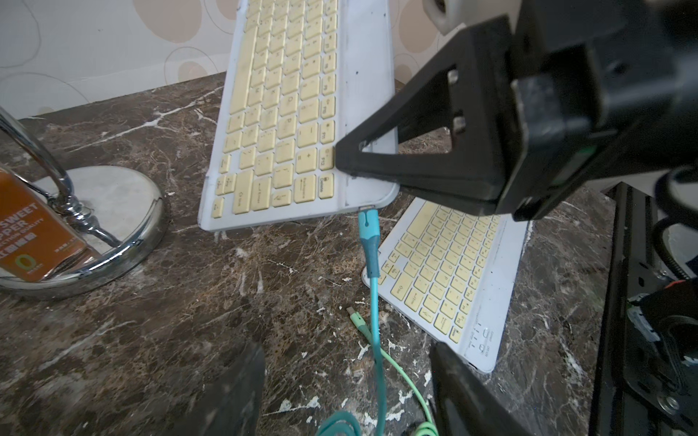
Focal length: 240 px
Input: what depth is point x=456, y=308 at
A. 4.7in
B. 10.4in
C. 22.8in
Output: B. 10.4in
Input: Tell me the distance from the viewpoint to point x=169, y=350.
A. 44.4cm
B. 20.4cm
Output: B. 20.4cm
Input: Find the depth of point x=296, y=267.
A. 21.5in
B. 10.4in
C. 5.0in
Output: B. 10.4in
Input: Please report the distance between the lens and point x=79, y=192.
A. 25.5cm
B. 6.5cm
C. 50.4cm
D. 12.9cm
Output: A. 25.5cm
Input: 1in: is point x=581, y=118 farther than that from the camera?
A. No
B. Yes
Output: B. Yes
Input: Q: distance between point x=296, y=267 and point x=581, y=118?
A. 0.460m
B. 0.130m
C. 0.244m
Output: C. 0.244m
